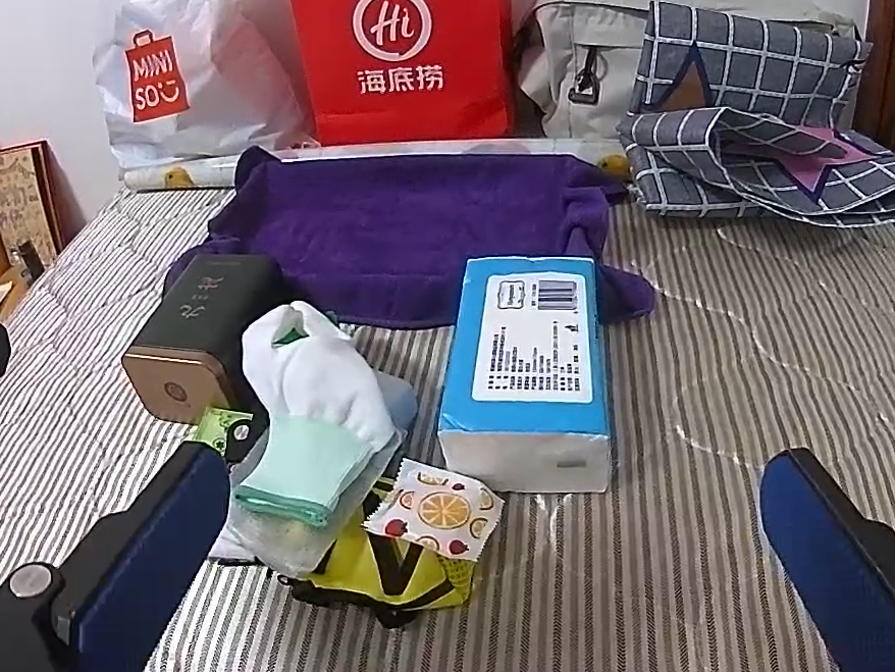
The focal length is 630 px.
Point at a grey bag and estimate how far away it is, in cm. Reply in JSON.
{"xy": [582, 56], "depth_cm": 64.5}
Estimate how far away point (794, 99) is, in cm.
60.7
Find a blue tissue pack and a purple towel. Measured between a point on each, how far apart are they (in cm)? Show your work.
Blue tissue pack: pixel (525, 420), depth: about 31.8 cm
Purple towel: pixel (372, 241), depth: about 56.4 cm
Offset across the image: about 16.4 cm
Depth offset = 56.4 - 31.8 = 24.6 cm
Total distance = sqrt(offset across the image^2 + depth offset^2) = sqrt(16.4^2 + 24.6^2) = 29.6 cm
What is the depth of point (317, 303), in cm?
47.3
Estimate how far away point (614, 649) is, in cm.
26.8
